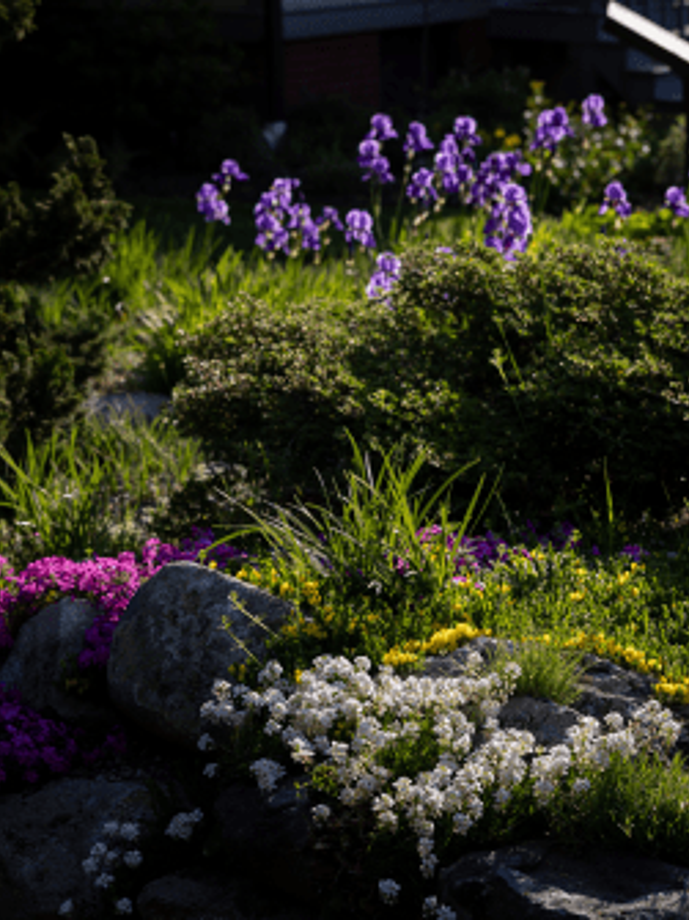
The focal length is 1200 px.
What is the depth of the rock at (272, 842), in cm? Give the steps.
Edges: (287, 782), (287, 896)
Physical size ≈ 29.0 cm
Size in pixels = 896 − 782 = 114 px
Depth = focal length × physical size / size in pixels = 1200 × 29.0 / 114 = 305.3 cm
